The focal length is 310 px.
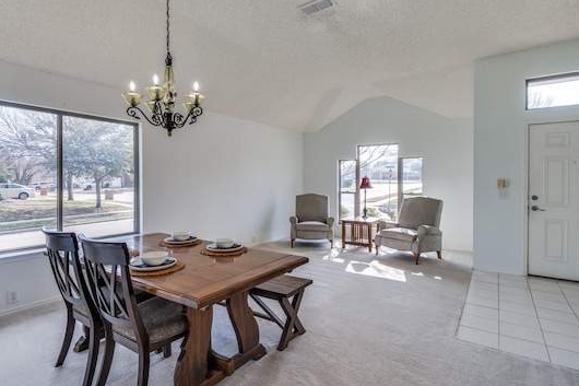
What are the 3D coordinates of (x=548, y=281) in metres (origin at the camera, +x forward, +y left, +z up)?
(3.99, -3.16, -1.07)

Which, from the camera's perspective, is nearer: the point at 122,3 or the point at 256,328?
the point at 256,328

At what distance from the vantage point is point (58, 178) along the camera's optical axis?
340 cm

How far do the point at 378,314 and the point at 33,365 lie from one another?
2.83 m

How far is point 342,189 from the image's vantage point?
712 centimetres

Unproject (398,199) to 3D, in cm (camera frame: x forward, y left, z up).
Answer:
(640, -218, -12)

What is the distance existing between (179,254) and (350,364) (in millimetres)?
1488

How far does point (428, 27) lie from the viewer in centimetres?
348

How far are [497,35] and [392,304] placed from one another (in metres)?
3.28

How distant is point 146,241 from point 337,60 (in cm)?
339

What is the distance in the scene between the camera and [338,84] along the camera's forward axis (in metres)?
5.34

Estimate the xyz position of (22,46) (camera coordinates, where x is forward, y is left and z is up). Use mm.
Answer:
(2852, 2550, 1398)

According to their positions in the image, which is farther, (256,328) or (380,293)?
(380,293)

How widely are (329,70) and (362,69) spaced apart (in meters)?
0.48

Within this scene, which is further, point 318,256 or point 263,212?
point 263,212

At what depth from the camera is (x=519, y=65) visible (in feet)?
13.3

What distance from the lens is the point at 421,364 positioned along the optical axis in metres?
2.28

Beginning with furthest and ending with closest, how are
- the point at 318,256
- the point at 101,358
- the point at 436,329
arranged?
the point at 318,256 > the point at 436,329 > the point at 101,358

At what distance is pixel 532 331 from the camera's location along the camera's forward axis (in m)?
2.76

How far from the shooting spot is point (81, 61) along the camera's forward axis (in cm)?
325

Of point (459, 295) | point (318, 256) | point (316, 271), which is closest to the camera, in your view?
point (459, 295)

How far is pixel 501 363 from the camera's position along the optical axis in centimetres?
231

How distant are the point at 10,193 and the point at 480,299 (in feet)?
16.5
